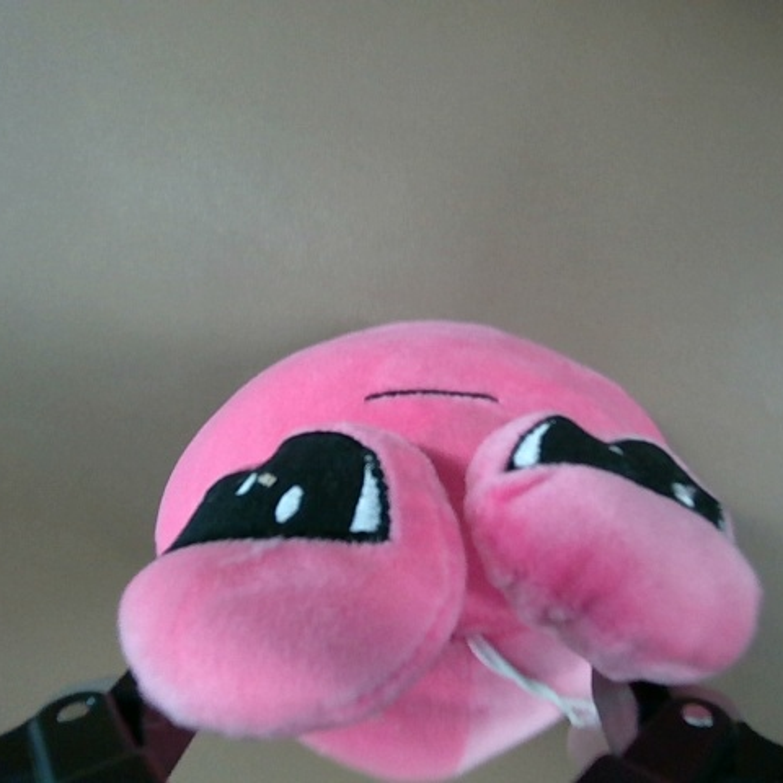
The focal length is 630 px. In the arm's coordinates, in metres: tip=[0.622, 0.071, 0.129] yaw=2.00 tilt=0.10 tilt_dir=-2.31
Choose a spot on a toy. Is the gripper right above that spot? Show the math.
Toy: at (424, 506)
Going straight down, the gripper lands at: (442, 514)
Gap right in the image ≈ 0.007 m (measured parallel to the ground, though from here the point appears left of the landing spot)
Gap up in the image ≈ 0.042 m
Image right, in the arm's axes = (cos(yaw), sin(yaw)) = (cos(2.00), sin(2.00)) = (-0.416, 0.909)
Image up, in the arm's axes = (-sin(yaw), cos(yaw)) = (-0.909, -0.416)
Move = gap right × image right + gap up × image up = 0.007 × (-0.416, 0.909) + 0.042 × (-0.909, -0.416) = (-0.041, -0.011) m
New position = tip + move = (0.622, 0.071) + (-0.041, -0.011) = (0.581, 0.060) m
Distance to move = √((-0.041)² + (-0.011)²) = 0.042 m
Lined up (within 0.02 m)? 0.042 ≥ 0.02, so no
